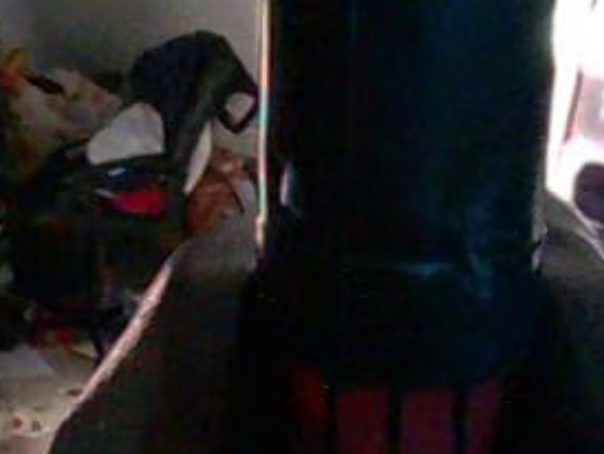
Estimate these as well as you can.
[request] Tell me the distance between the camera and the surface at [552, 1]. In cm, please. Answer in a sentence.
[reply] I'd estimate 6.5 cm.
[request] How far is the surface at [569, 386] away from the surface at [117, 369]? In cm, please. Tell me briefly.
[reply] 3.3 cm
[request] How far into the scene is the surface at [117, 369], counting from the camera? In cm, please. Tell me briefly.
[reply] Approximately 6.9 cm.
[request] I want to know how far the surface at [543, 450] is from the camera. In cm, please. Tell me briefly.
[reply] About 6.5 cm.
